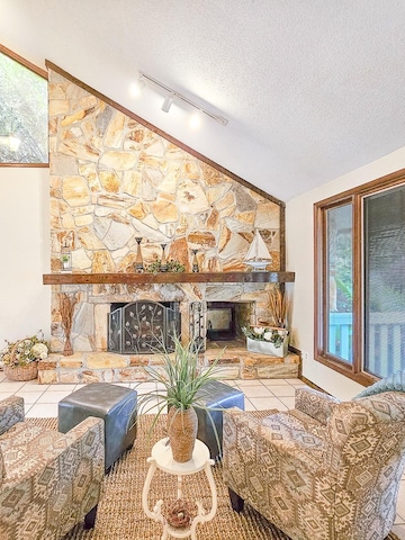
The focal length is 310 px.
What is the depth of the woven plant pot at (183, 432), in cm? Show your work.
Opposite edges: (182, 408), (182, 463)
Actual size ≈ 22.3 cm
Size in pixels = 463 - 408 = 55 px
Distance = focal length × actual size / size in pixels = 310 × 22.3 / 55 = 125.7 cm
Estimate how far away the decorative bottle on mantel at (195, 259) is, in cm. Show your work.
Opposite edges: (195, 249), (195, 273)
Actual size ≈ 32.2 cm
Size in pixels = 273 - 249 = 24 px
Distance = focal length × actual size / size in pixels = 310 × 32.2 / 24 = 415.9 cm
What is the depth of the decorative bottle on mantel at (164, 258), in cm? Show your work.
Opposite edges: (164, 243), (164, 272)
Actual size ≈ 38.3 cm
Size in pixels = 272 - 243 = 29 px
Distance = focal length × actual size / size in pixels = 310 × 38.3 / 29 = 409.4 cm
